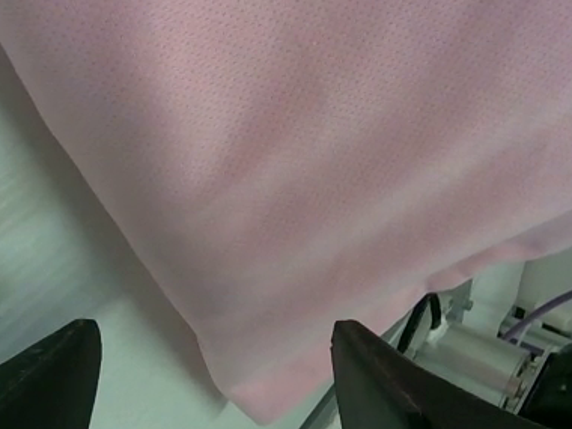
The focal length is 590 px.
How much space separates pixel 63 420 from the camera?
0.114 meters

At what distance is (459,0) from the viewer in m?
0.132

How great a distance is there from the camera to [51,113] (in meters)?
0.125

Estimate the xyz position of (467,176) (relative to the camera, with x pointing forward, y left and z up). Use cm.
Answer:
(16.3, -4.8, 1.0)

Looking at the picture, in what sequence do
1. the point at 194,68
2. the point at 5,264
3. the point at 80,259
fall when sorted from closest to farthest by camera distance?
the point at 194,68 < the point at 5,264 < the point at 80,259

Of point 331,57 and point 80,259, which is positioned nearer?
point 331,57

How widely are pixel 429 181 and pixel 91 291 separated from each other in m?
0.101

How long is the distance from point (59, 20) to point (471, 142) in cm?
10.0

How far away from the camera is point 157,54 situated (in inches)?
4.56

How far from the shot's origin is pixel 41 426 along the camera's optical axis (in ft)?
0.331

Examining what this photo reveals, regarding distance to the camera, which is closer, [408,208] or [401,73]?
[401,73]

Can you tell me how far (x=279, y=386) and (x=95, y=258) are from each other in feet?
0.314

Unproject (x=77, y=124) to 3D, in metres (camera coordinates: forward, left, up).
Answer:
(0.124, 0.044, 0.019)

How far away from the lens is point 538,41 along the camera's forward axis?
0.455 feet

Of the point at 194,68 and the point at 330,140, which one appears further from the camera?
the point at 330,140

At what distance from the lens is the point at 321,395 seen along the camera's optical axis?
1.154 ft

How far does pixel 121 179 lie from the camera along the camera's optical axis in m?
0.134

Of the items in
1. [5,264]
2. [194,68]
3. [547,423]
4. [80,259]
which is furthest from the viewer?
[547,423]

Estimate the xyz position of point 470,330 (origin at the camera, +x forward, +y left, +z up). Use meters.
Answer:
(0.454, -0.140, -0.089)

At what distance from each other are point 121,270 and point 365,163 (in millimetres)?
81

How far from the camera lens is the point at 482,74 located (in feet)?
0.464

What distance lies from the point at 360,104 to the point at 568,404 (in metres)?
0.320

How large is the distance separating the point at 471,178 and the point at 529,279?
661mm
